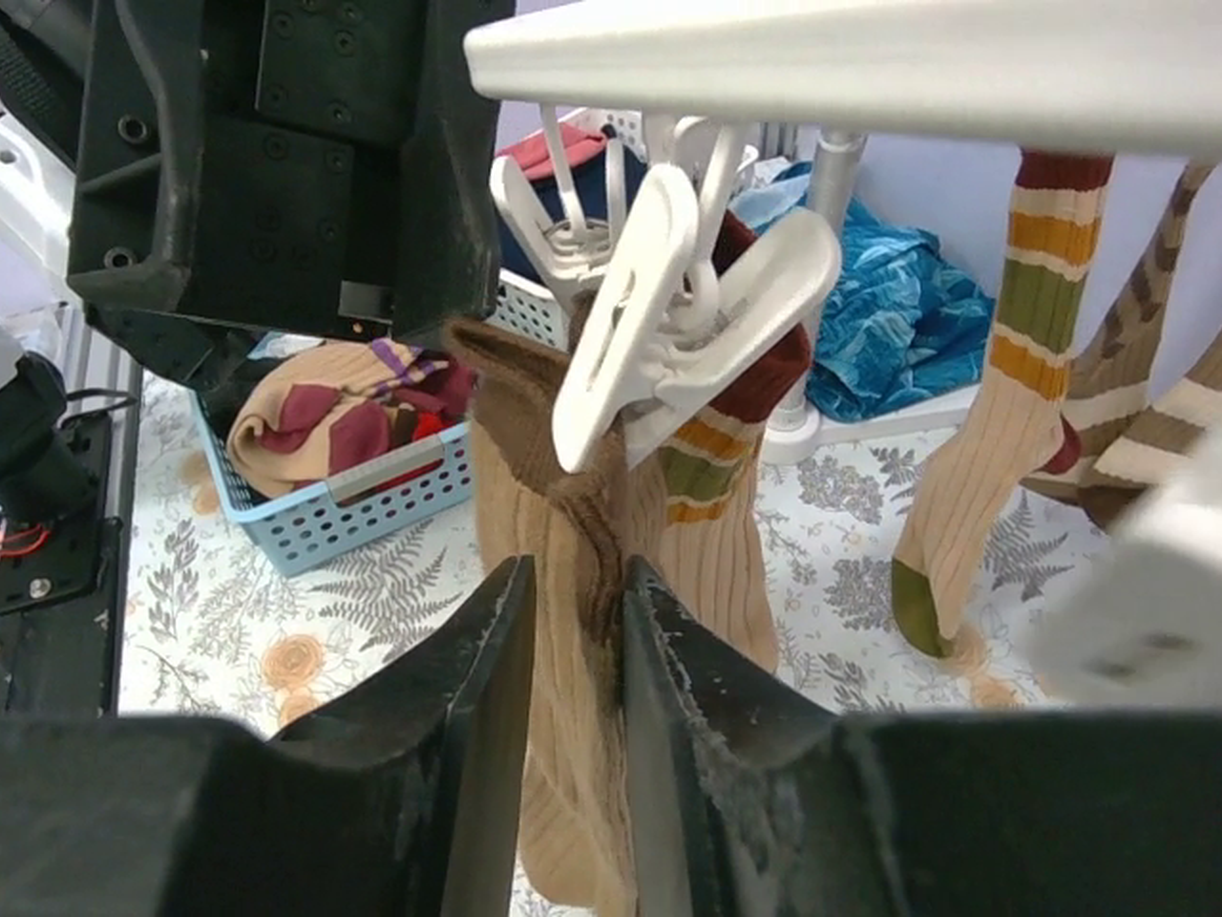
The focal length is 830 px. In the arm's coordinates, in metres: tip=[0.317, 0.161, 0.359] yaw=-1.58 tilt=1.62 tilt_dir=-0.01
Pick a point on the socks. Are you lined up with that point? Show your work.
Socks: at (583, 535)
Going straight down, the gripper lands at: (574, 569)
Offset right in the picture ≈ 0.002 m
Offset up in the picture ≈ 0.001 m
Picture right, in the arm's axes = (cos(yaw), sin(yaw)) = (cos(-1.58), sin(-1.58)) = (-0.009, -1.000)
Picture up, in the arm's axes = (-sin(yaw), cos(yaw)) = (1.000, -0.009)
Move = offset right × picture right + offset up × picture up = 0.002 × (-0.009, -1.000) + 0.001 × (1.000, -0.009) = (0.001, -0.002) m
Goal = tip + move = (0.317, 0.161) + (0.001, -0.002) = (0.318, 0.159) m
Distance to move = √(0.001² + (-0.002)²) = 0.002 m
Lined up (within 0.02 m)? 0.002 < 0.02, so yes
